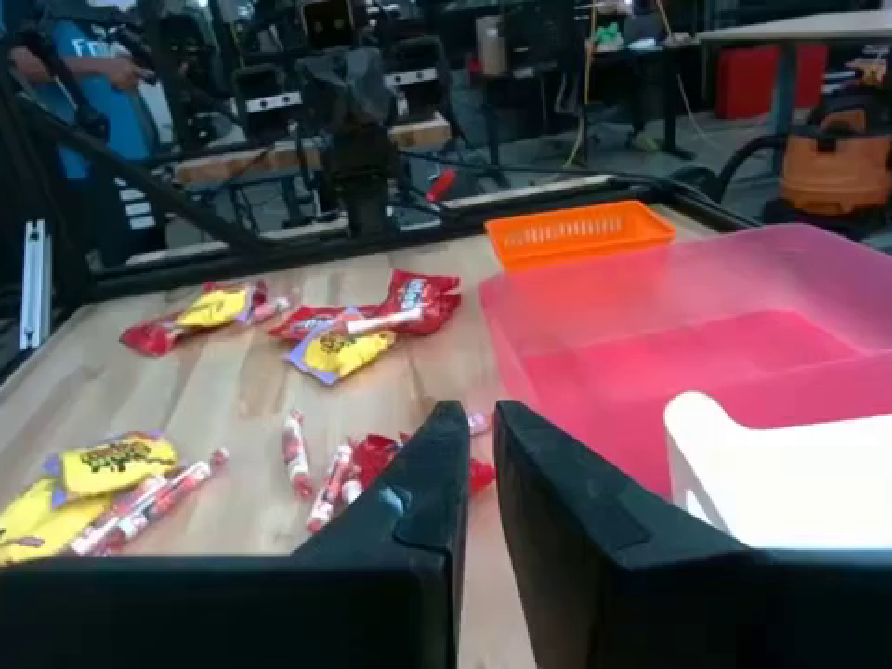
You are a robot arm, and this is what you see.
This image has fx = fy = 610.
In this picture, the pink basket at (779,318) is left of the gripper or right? right
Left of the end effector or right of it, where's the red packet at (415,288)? left
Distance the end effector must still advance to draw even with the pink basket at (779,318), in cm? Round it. 34
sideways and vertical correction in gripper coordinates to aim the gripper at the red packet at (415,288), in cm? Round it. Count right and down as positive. [-3, 10]
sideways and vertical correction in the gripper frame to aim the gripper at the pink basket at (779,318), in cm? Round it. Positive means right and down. [25, 10]
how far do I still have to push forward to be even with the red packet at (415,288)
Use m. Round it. 0.42
